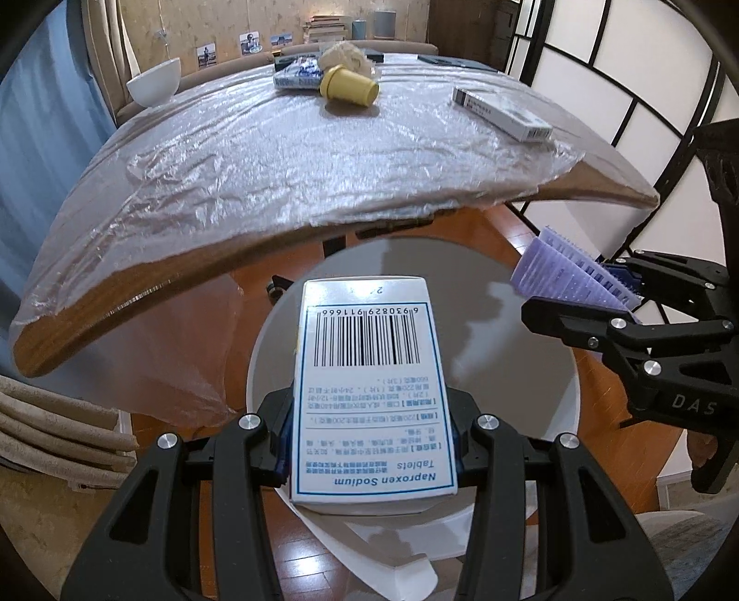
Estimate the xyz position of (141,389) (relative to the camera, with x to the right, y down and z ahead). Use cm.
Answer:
(-36.6, 14.3, 33.6)

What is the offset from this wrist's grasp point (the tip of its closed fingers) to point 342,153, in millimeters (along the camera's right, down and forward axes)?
(-15, -126, 27)

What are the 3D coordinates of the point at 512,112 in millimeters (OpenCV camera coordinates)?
(130, -169, 187)

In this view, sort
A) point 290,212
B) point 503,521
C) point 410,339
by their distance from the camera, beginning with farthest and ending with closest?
point 290,212 → point 410,339 → point 503,521

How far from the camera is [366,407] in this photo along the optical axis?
0.074m

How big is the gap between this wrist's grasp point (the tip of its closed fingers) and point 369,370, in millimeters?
52

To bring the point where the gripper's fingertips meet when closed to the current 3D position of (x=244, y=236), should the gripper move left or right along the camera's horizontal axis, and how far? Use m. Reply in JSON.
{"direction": "left", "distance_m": 0.056}

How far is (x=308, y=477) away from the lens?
62mm

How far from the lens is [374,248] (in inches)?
10.12

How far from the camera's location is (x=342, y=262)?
0.255 m

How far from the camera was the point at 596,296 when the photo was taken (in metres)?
0.095

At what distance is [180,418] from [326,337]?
0.529m

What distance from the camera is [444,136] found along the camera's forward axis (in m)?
0.176

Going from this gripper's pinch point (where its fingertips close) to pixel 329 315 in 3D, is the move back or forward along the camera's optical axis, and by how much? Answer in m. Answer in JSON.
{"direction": "back", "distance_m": 0.038}

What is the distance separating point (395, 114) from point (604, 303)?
0.199 metres

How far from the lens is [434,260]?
25.9cm

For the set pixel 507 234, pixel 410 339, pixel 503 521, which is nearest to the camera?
pixel 503 521

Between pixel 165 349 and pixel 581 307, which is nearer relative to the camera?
pixel 581 307

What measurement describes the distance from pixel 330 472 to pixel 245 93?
1.170 feet

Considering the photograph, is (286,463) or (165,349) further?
(165,349)

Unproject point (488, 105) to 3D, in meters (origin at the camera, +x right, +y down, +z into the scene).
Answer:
(0.109, -0.175, 0.192)

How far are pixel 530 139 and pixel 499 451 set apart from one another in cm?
24.1

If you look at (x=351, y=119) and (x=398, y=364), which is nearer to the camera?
(x=398, y=364)

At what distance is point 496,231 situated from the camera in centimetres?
125.8

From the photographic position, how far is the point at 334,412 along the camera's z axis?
0.073 m

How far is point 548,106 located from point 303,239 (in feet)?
1.389

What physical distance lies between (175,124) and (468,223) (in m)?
1.311
